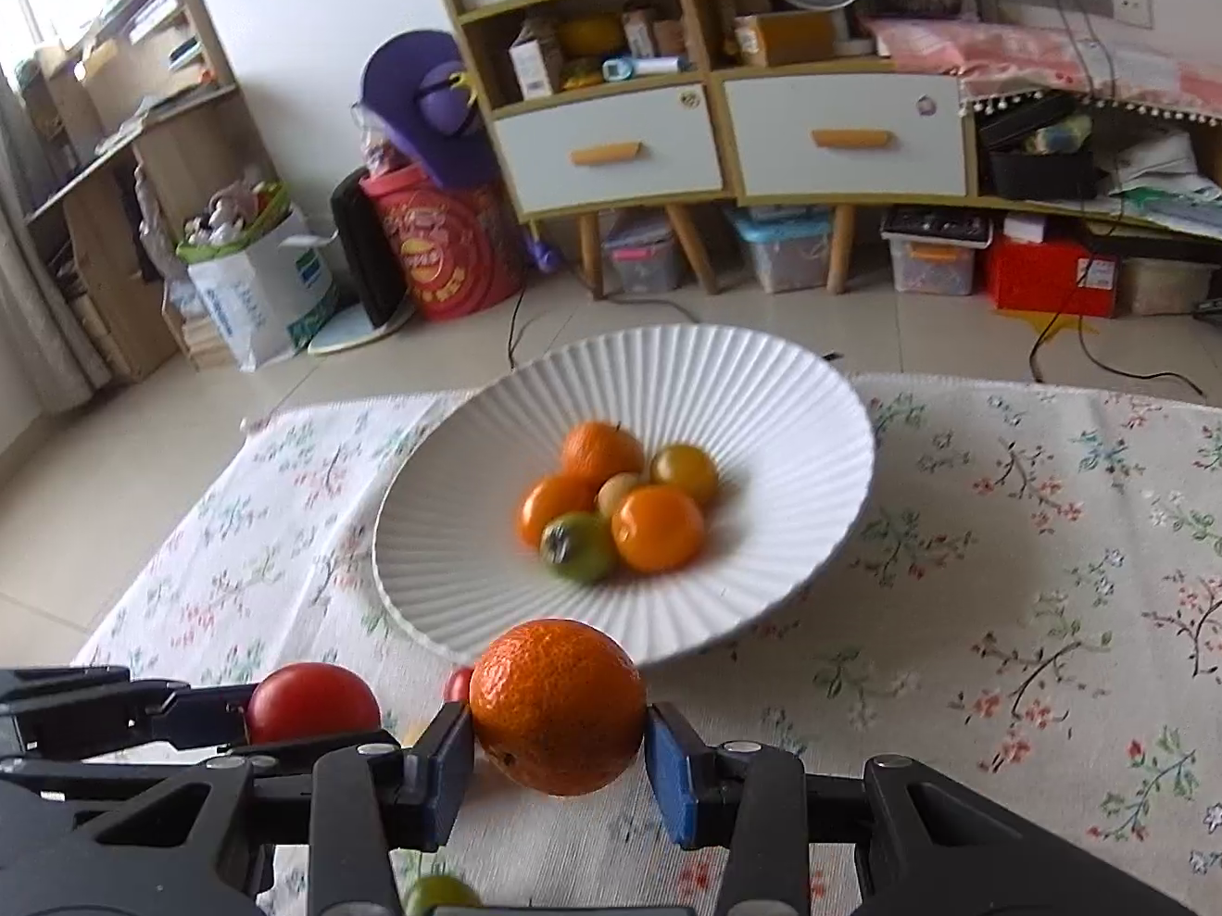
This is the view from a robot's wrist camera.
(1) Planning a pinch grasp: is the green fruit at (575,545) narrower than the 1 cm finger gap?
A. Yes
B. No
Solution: B. No
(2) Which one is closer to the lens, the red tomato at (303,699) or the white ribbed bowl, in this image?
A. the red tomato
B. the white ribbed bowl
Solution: A. the red tomato
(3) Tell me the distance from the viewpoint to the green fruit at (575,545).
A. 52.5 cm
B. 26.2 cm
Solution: B. 26.2 cm
